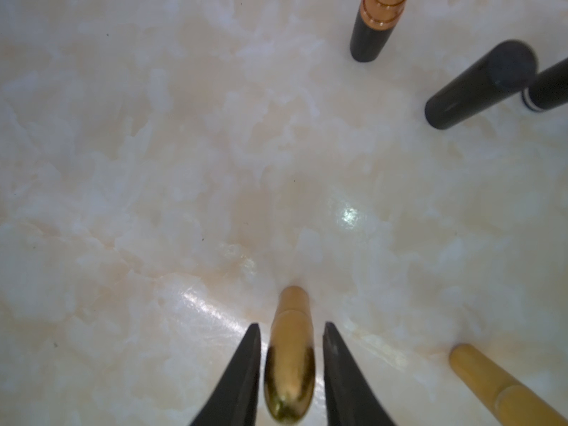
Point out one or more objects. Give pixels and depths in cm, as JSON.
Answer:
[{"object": "marble table", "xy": [124, 165], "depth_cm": 14.5}, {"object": "upright gold bullet-shaped lipstick", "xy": [290, 369], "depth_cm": 8.0}]

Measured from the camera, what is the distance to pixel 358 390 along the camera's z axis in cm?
6.6

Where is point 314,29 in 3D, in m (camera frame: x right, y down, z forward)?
(0.018, -0.102, 0.137)

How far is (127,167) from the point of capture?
0.474 ft

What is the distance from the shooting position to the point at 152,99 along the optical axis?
0.143m

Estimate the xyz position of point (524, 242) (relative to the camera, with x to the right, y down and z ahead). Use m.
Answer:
(0.138, 0.016, 0.133)

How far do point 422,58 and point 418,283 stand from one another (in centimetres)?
12.2

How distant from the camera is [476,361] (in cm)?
12.4

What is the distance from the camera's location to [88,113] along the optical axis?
0.145 meters

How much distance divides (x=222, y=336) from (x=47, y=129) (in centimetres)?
15.7

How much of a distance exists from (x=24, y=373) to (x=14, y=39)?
0.621 feet

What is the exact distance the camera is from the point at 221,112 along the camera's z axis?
141 millimetres

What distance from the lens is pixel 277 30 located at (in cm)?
13.8

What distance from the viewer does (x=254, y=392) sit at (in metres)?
0.084

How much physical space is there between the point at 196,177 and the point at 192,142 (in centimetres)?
2.0
